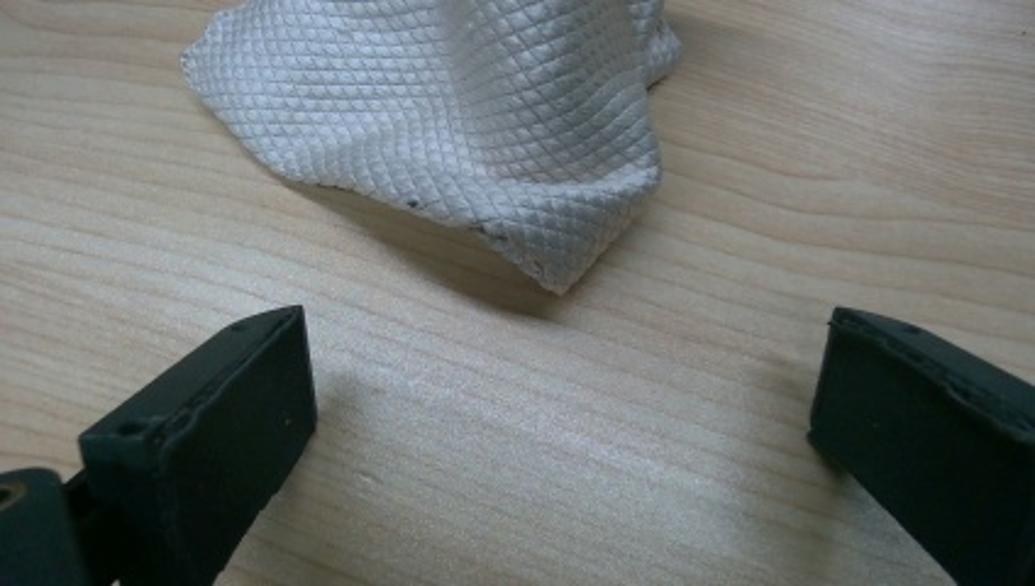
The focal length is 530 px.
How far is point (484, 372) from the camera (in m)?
0.10
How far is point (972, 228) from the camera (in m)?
0.11
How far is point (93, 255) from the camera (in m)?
0.11
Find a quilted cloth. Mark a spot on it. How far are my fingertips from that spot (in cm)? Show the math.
Where the fingertips would meet: pixel (558, 323), depth ≈ 11.2 cm
Quilted cloth: pixel (450, 106), depth ≈ 11.7 cm
Forward = object depth - fingertip depth = 11.7 - 11.2 = 0.5 cm
Right of the fingertips ≈ -2.3 cm
Down from the fingertips ≈ -4.7 cm
Total distance = √(forward² + right² + down²) = √(0.5² + (-2.3)² + (-4.7)²) = 5.3 cm
